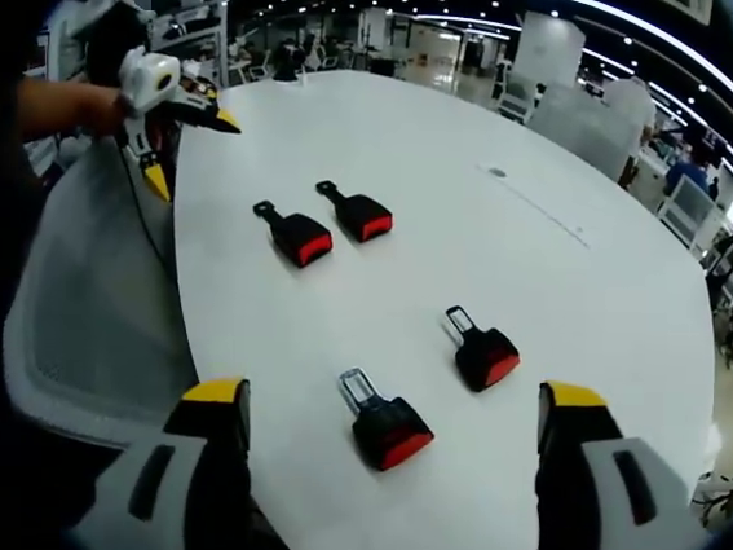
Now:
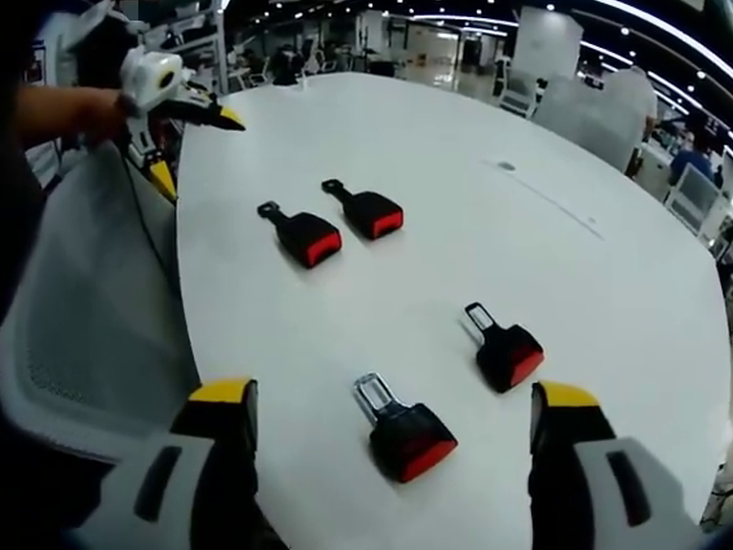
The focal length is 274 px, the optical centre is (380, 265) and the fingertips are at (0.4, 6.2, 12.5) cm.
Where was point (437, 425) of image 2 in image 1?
[414, 418]
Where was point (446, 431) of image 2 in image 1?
[423, 424]
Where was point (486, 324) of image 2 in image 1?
[466, 326]
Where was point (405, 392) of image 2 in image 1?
[386, 387]
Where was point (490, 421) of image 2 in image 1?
[467, 417]
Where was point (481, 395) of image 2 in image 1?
[458, 393]
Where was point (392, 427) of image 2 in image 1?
[373, 419]
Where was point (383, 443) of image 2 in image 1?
[364, 433]
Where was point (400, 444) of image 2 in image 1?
[380, 435]
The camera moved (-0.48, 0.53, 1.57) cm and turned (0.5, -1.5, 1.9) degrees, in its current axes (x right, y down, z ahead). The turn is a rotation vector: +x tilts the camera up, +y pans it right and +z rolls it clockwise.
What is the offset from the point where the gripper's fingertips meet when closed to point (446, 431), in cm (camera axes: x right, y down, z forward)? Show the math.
Same point in image 1: (423, 424)
Lens distortion: too large to triangulate
Estimated depth ≈ 15.9 cm
Right of the camera ≈ 4.5 cm
Down from the camera ≈ 11.3 cm
Offset = (right, down, depth) - fingertips = (4.5, 11.3, 15.9) - (0.4, 6.2, 12.5) = (4.1, 5.1, 3.4) cm
Between the fingers? no
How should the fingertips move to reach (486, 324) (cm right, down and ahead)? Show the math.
Same point in image 1: (466, 326)
Lens distortion: too large to triangulate
Estimated depth ≈ 23.7 cm
Right of the camera ≈ 9.8 cm
Down from the camera ≈ 5.4 cm
Offset = (right, down, depth) - fingertips = (9.8, 5.4, 23.7) - (0.4, 6.2, 12.5) = (9.4, -0.8, 11.2) cm
Between the fingers? no
